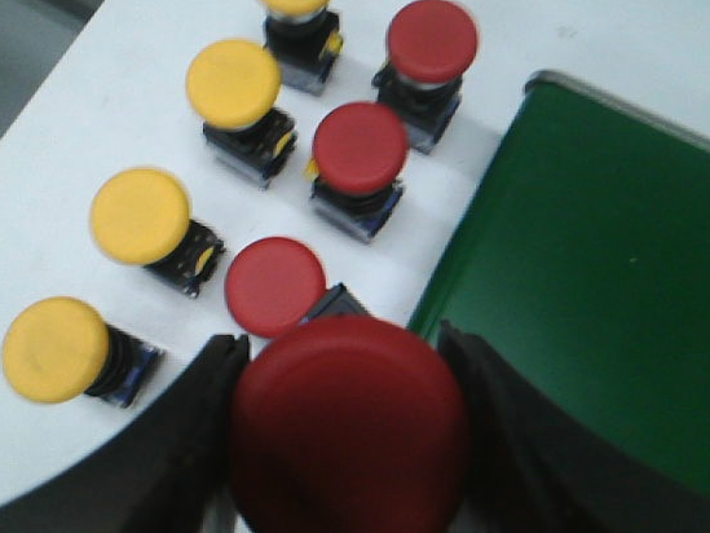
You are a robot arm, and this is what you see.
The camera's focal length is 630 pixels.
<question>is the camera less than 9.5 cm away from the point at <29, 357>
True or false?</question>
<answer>false</answer>
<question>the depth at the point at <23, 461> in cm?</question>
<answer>29.2</answer>
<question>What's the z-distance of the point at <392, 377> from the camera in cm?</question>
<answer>10.2</answer>
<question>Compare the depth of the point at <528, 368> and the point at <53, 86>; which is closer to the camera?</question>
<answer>point at <528, 368></answer>
